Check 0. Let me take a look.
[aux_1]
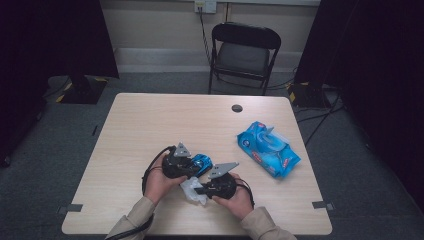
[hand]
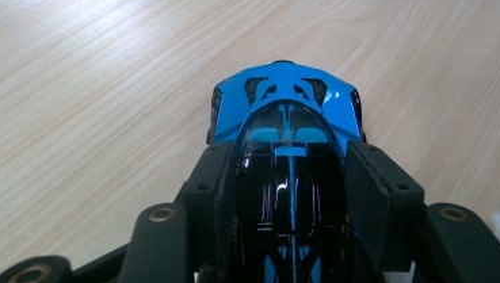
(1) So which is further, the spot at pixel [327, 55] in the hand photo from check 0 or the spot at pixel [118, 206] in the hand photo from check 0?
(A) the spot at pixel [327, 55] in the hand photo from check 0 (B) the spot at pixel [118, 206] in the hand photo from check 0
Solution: A
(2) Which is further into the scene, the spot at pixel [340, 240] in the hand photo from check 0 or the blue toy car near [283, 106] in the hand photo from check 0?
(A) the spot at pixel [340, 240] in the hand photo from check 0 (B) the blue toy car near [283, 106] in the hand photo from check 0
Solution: B
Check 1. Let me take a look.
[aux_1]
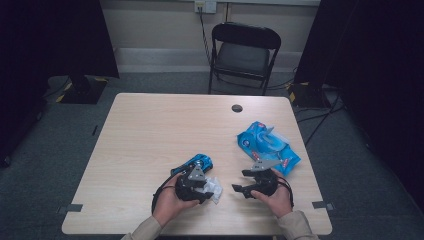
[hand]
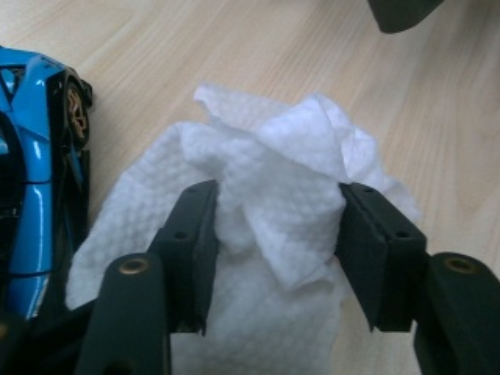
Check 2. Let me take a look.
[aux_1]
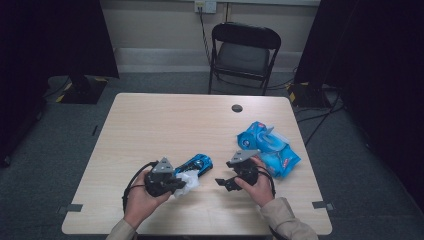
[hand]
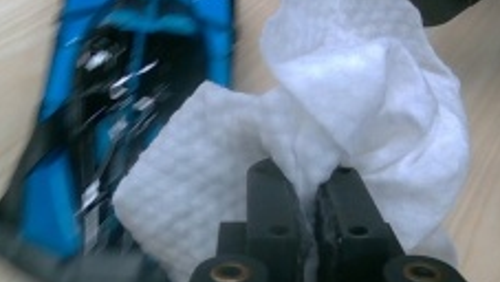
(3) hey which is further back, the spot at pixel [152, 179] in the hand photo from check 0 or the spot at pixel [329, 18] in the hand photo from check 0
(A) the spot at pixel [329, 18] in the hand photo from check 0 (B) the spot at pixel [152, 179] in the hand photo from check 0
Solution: A
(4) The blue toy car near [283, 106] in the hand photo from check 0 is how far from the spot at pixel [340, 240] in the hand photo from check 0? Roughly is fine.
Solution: 2 inches.
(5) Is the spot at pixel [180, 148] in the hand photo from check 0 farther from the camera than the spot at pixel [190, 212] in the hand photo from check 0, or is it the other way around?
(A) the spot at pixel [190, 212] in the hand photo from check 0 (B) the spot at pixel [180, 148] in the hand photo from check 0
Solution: B
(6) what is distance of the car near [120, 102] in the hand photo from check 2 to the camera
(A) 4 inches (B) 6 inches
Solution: B
